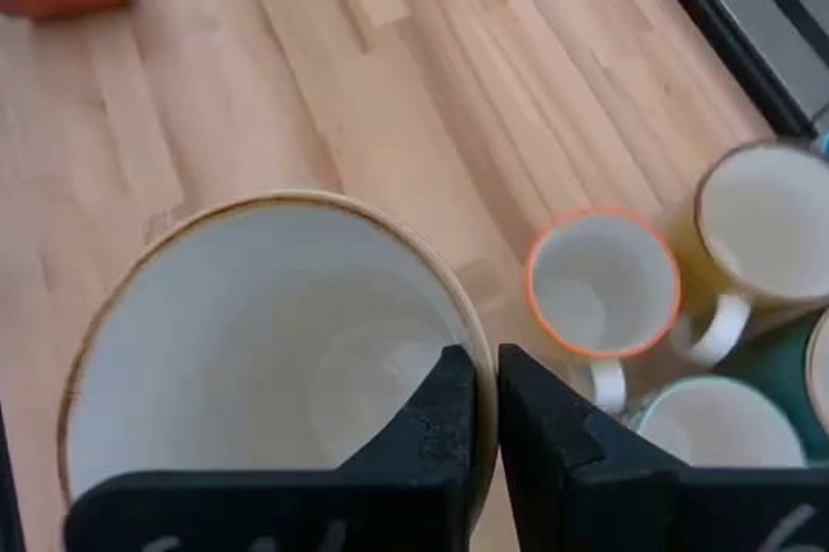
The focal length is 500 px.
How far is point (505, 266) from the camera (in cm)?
42.9
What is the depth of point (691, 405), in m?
0.267
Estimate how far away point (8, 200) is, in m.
0.467
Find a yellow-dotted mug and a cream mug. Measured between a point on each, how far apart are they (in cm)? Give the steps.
Yellow-dotted mug: pixel (772, 229), depth: about 26.2 cm
Cream mug: pixel (275, 324), depth: about 13.8 cm
Gap across the image: about 22.6 cm
Depth gap = 26.2 - 13.8 = 12.4 cm
Total distance = sqrt(gap across the image^2 + depth gap^2) = sqrt(22.6^2 + 12.4^2) = 25.8 cm
